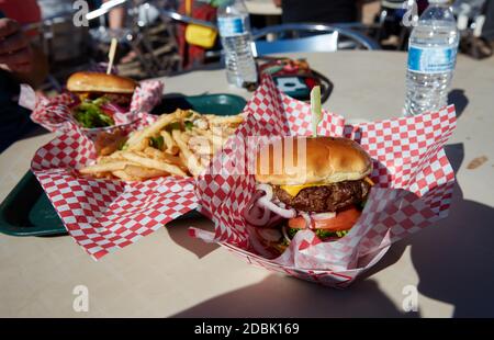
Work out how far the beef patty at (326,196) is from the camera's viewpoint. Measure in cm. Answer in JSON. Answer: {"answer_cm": 52.4}
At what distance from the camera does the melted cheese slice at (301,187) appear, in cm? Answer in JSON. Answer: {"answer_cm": 52.4}
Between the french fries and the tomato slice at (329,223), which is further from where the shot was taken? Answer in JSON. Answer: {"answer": "french fries"}
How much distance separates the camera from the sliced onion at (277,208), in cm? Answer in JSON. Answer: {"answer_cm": 53.6}
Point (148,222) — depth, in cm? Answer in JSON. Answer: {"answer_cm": 52.5}
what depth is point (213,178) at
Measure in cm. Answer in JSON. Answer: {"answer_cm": 49.4}
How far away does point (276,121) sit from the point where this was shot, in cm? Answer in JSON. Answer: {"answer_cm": 64.2}
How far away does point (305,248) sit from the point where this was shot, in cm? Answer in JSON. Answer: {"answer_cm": 44.8}
